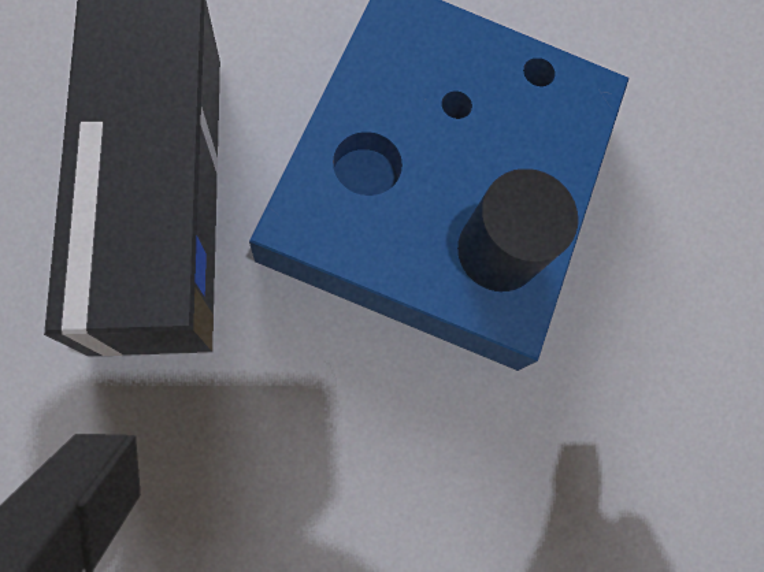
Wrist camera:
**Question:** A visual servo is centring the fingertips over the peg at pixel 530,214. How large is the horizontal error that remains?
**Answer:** 5cm

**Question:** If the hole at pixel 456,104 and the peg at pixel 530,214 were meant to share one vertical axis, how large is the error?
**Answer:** 4cm

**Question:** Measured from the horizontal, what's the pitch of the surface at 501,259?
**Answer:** 89°

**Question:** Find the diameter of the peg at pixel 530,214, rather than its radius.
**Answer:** 2cm

